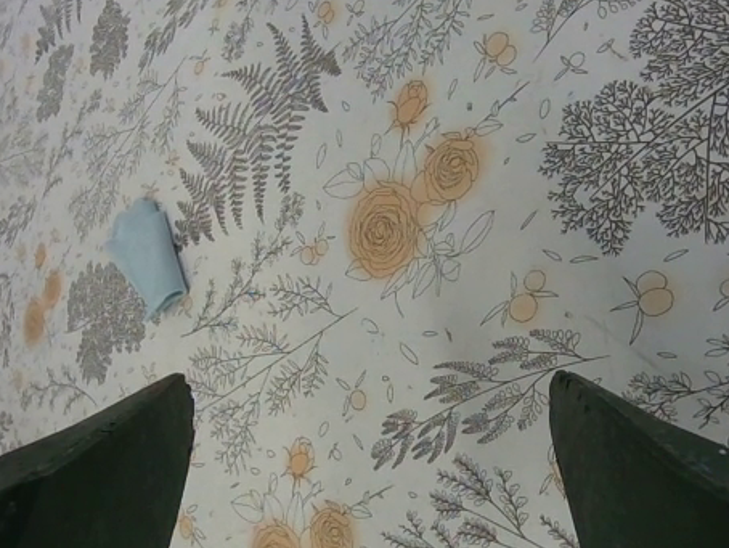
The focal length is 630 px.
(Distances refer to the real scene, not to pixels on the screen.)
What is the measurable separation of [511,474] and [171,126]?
0.997ft

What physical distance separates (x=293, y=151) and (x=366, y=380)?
0.13 m

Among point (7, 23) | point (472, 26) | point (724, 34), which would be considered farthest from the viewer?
point (7, 23)

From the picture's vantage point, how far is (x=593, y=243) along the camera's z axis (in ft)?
0.72

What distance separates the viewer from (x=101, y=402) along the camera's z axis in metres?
0.43

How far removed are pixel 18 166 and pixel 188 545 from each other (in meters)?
0.39

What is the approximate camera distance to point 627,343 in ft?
0.68

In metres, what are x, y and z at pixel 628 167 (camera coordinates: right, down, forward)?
(0.091, -0.036, 0.216)

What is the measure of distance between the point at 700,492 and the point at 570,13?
0.20 metres

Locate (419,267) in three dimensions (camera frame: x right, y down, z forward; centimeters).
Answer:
(2.4, -0.2, 26.8)

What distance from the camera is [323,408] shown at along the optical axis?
0.29 m

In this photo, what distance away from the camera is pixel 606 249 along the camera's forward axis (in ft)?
0.71

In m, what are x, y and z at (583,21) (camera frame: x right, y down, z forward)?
(0.080, -0.092, 0.233)

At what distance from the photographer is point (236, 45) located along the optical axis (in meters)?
0.37

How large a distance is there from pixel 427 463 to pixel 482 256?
0.09 metres

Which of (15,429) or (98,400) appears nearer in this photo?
(98,400)

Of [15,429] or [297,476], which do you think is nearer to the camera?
[297,476]

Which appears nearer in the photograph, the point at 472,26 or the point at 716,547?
the point at 716,547

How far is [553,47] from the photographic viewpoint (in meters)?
0.24

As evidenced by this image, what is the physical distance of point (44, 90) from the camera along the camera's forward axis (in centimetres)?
54.8

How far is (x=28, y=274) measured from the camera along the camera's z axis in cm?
53.1

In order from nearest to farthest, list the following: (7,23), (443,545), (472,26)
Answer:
(443,545) < (472,26) < (7,23)

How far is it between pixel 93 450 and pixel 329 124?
241 millimetres
